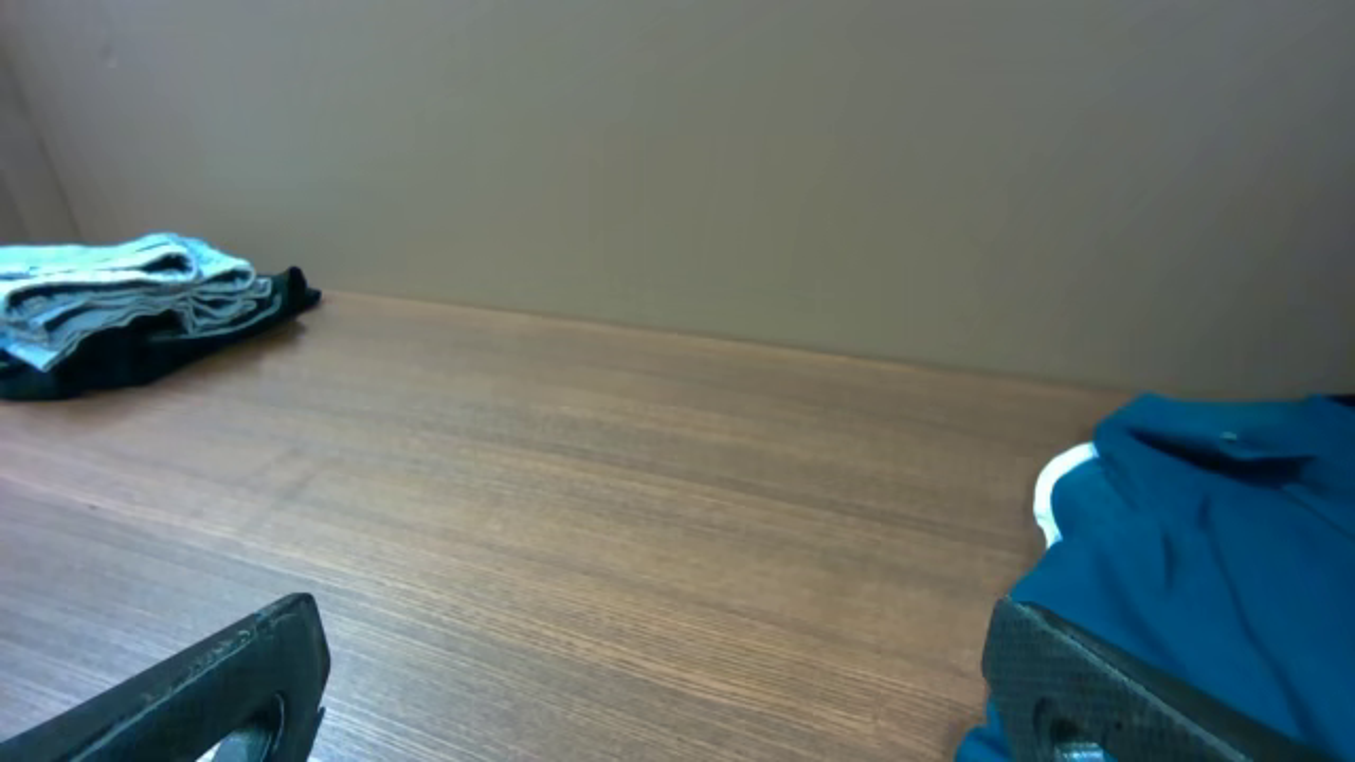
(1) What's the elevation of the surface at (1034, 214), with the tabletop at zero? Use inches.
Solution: The surface at (1034, 214) is 5.4 inches above the tabletop.
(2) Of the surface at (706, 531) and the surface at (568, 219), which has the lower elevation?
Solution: Of the surface at (706, 531) and the surface at (568, 219), the surface at (706, 531) is lower.
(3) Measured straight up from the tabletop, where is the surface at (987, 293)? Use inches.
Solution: Measured up from the tabletop, the surface at (987, 293) is at 2.7 inches.
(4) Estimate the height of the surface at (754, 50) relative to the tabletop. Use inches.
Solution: Measured up from the tabletop, the surface at (754, 50) is at 9.7 inches.
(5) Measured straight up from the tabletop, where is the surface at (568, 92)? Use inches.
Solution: Measured up from the tabletop, the surface at (568, 92) is at 8.4 inches.
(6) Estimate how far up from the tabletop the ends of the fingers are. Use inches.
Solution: To bring its tips level with the tabletop, the hand must descend 7.2 inches.
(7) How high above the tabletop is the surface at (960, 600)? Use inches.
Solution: The surface at (960, 600) is 0.0 inches above the tabletop.
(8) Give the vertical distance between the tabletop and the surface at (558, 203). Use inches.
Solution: The surface at (558, 203) is 4.5 inches above the tabletop.
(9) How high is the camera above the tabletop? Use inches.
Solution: The camera is 10.1 inches above the tabletop.
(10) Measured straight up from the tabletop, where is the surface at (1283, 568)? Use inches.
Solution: Measured up from the tabletop, the surface at (1283, 568) is at 0.6 inches.
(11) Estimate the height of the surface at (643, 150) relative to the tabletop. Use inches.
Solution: Relative to the tabletop, the height of the surface at (643, 150) is 6.6 inches.
